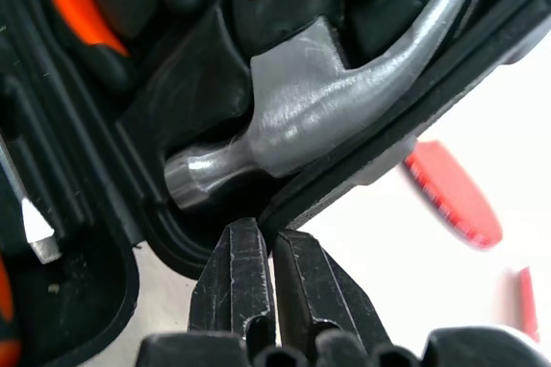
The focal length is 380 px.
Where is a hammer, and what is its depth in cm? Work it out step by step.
Pixel: (300, 140)
Endpoints: (285, 40), (345, 140)
Apparent size = sqrt((345 - 285)**2 + (140 - 40)**2) = 117 px
Real size ~ 3.3 cm
Depth = focal length * real size / apparent size = 380 * 3.3 / 117 = 10.7 cm
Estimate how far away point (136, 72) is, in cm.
14.6
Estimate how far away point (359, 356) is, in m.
0.059
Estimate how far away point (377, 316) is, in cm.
6.8
